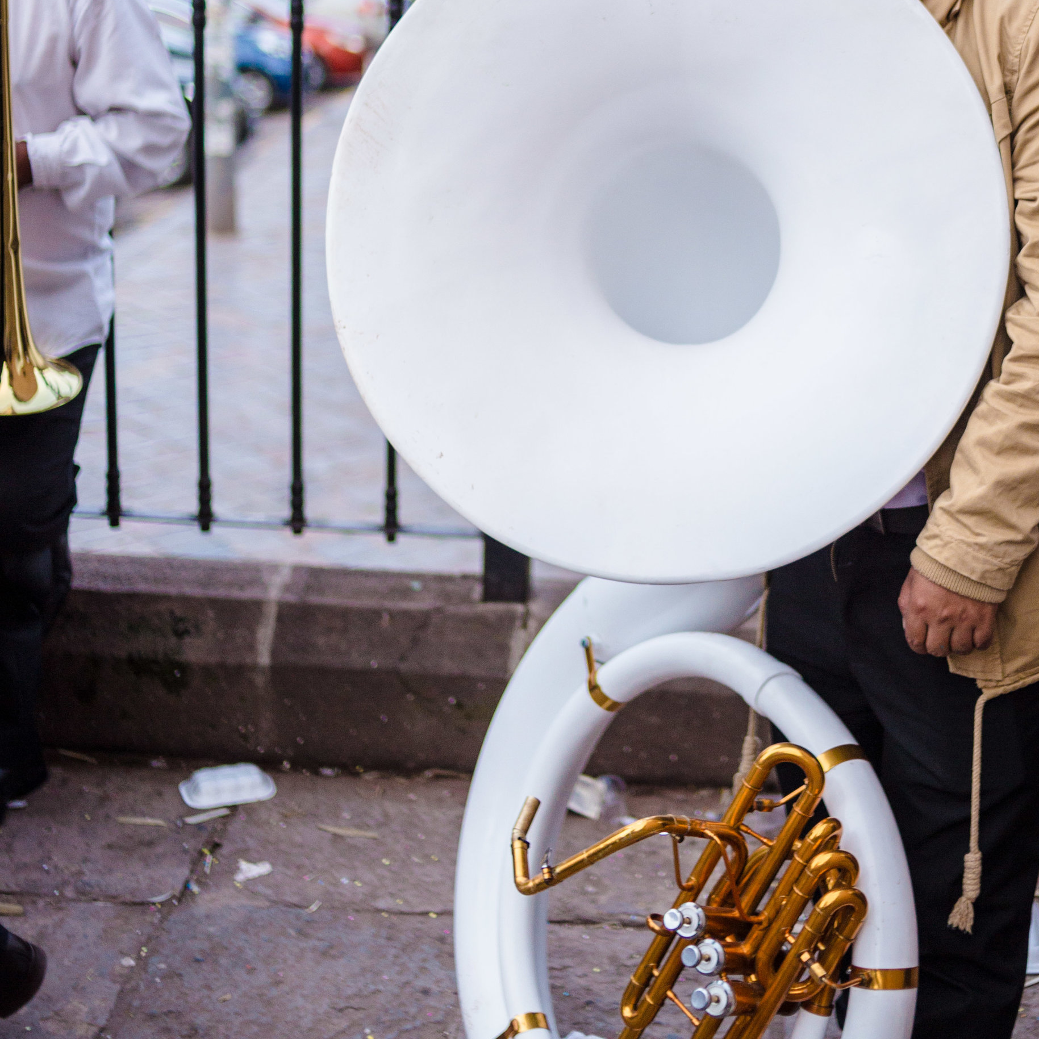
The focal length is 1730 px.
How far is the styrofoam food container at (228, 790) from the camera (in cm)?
291.6
